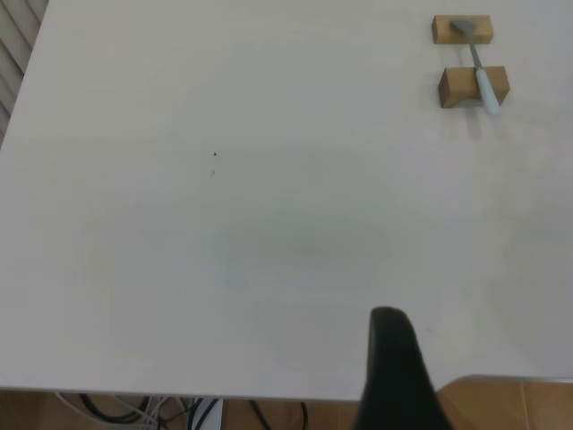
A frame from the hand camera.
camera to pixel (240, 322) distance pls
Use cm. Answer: 46.4 cm
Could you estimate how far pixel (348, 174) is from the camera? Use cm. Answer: 52.8 cm
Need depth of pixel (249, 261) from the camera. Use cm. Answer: 48.9 cm
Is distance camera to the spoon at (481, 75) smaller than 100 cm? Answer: yes
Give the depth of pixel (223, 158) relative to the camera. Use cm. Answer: 53.9 cm
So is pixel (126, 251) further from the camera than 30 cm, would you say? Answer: yes
